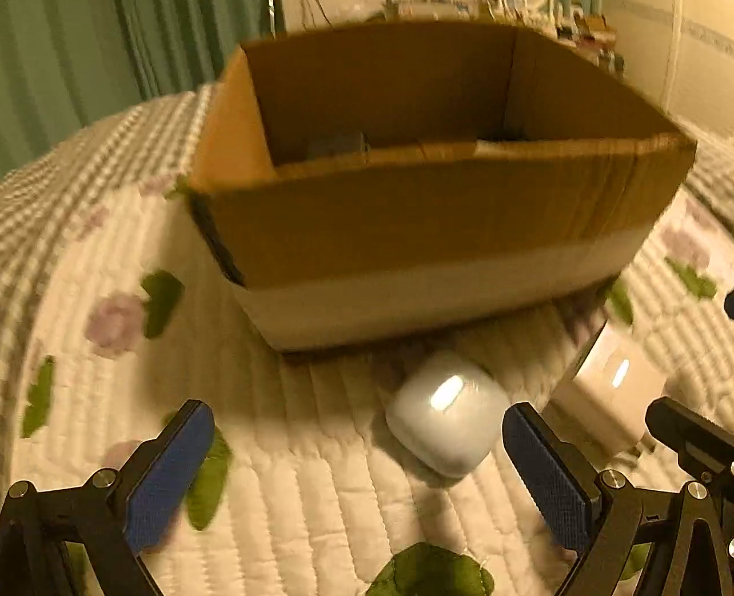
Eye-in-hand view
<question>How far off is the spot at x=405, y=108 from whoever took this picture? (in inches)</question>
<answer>Roughly 9.9 inches</answer>
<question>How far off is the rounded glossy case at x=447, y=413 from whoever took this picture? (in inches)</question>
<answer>Roughly 5.3 inches</answer>
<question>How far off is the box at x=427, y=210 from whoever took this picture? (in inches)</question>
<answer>Roughly 3.8 inches</answer>
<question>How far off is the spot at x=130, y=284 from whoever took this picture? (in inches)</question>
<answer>Roughly 7.0 inches</answer>
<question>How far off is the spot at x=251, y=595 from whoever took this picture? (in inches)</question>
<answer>Roughly 3.6 inches</answer>
